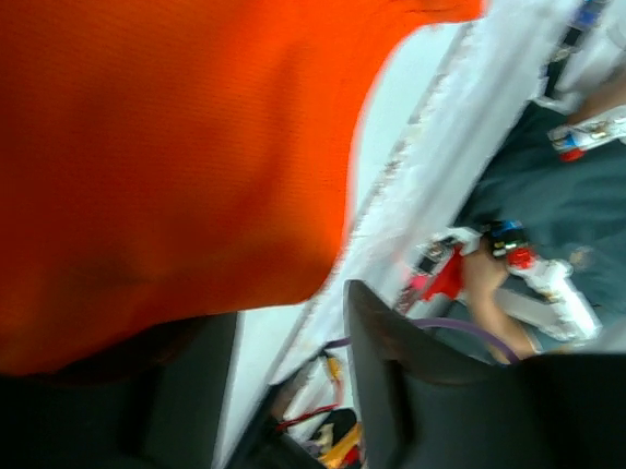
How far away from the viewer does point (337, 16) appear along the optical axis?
96mm

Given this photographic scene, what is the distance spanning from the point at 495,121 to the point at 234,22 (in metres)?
0.518

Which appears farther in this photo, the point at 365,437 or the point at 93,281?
the point at 365,437

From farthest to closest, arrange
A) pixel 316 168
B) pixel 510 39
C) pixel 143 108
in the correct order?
1. pixel 510 39
2. pixel 316 168
3. pixel 143 108

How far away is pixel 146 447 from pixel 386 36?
0.347 ft

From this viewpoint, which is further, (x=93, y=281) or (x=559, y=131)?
(x=559, y=131)

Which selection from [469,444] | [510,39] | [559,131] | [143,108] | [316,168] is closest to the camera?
[469,444]

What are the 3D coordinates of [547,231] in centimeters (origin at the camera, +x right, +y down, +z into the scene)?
(55.4, -0.6, 100.5)

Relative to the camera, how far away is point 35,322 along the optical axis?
0.076 metres

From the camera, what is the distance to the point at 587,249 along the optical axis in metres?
0.977

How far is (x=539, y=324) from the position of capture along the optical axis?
87.3cm

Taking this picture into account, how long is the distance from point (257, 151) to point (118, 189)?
0.029 metres

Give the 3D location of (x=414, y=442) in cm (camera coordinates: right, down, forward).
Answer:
(1.6, 3.2, 6.5)

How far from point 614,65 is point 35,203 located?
1.074 metres

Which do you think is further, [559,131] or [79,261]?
[559,131]

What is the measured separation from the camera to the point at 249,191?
94 mm

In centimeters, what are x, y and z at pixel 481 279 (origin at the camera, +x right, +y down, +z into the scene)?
(36.7, 9.9, 93.2)

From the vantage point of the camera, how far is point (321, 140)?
105 millimetres

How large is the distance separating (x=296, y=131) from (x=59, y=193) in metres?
0.050

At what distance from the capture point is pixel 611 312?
101.9 centimetres

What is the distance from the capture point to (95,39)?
6.2cm

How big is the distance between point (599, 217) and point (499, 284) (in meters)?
0.277

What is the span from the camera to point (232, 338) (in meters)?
0.141
